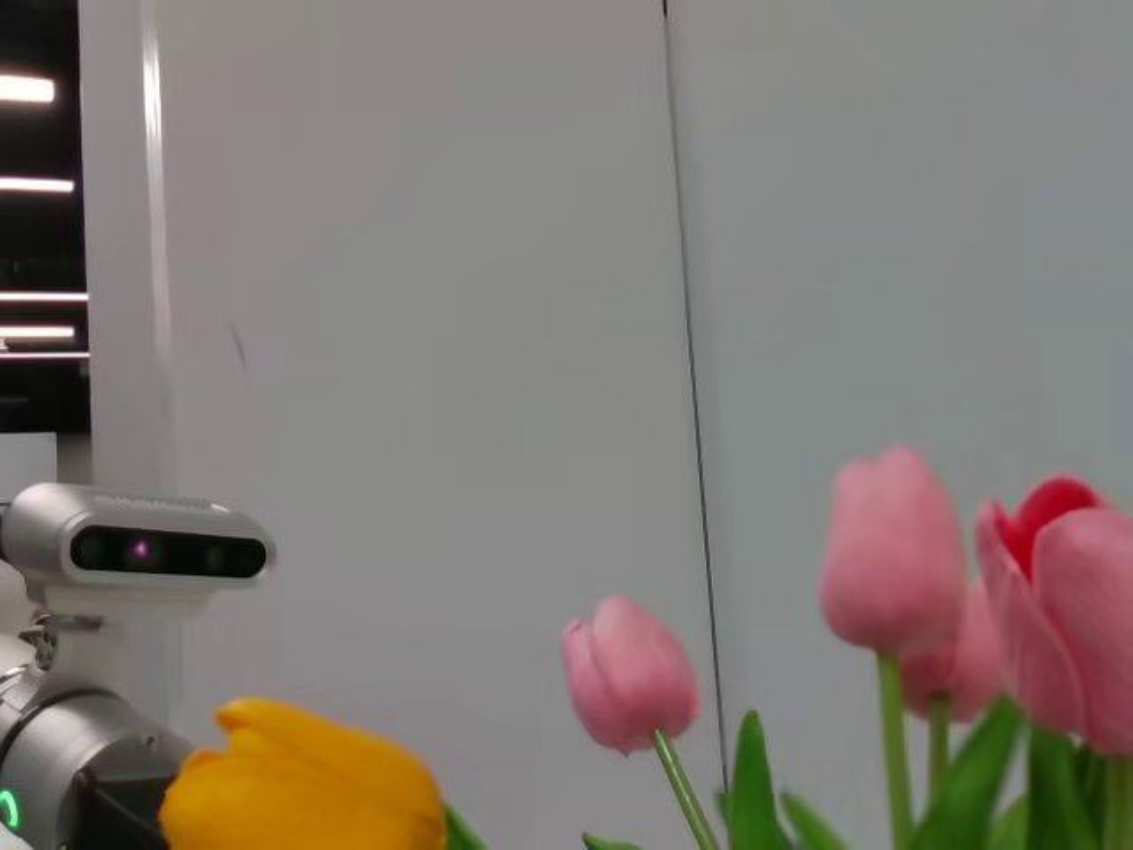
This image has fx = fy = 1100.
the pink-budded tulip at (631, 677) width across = 35 mm
